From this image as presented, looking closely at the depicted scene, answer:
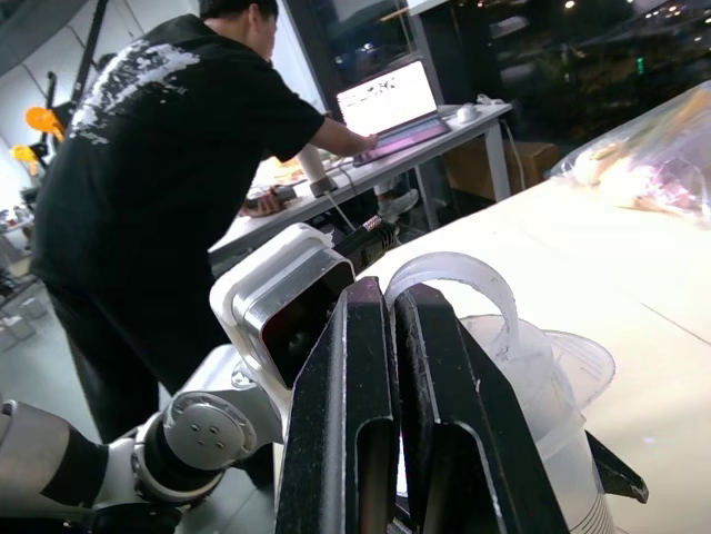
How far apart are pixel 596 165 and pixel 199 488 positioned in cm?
62.3

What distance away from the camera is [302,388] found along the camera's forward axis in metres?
0.066

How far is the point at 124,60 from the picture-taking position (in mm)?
851

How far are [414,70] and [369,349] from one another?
166.4 centimetres

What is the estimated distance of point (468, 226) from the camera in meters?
0.708

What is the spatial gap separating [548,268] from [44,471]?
516 mm

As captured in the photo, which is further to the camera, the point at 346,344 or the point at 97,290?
the point at 97,290

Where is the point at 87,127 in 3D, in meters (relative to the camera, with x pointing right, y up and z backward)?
(-0.514, 0.264, -0.836)

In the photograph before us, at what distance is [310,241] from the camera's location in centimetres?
16.1

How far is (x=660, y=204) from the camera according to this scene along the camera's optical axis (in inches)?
20.16

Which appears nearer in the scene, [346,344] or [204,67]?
[346,344]

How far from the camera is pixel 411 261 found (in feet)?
0.322

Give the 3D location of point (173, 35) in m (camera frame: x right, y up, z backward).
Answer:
(-0.361, 0.462, -0.874)

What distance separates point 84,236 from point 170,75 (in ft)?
1.172

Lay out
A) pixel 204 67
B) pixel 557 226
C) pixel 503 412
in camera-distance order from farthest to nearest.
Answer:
pixel 204 67 > pixel 557 226 > pixel 503 412

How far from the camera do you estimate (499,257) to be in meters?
0.598

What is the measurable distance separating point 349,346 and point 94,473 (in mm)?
280

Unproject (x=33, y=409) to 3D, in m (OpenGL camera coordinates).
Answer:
(-0.191, -0.087, -0.258)

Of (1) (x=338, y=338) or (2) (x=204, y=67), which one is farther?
(2) (x=204, y=67)

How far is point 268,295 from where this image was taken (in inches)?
5.84

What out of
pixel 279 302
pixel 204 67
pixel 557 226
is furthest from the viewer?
pixel 204 67

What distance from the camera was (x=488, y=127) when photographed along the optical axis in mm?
1476

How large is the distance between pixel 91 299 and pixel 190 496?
0.785m
